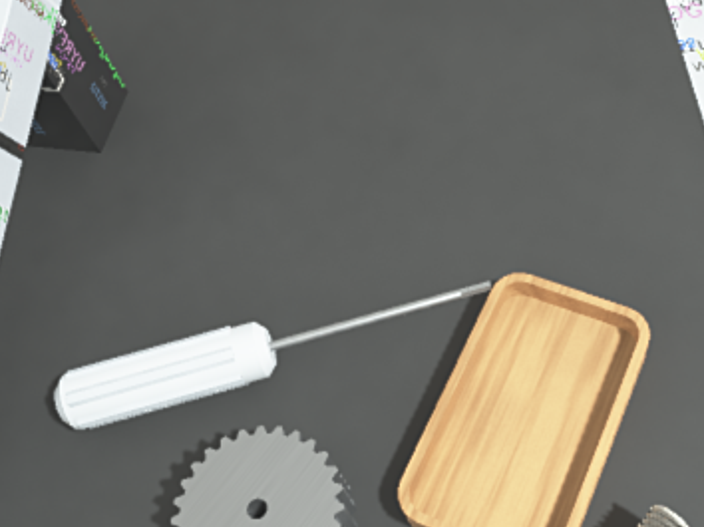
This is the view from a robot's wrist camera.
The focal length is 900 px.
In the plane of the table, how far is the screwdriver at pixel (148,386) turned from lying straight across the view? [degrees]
12
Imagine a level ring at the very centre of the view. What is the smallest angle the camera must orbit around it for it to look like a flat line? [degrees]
57
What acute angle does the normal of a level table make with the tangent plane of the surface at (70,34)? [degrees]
0
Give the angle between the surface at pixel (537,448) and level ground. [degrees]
0
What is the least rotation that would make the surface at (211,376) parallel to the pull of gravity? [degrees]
37
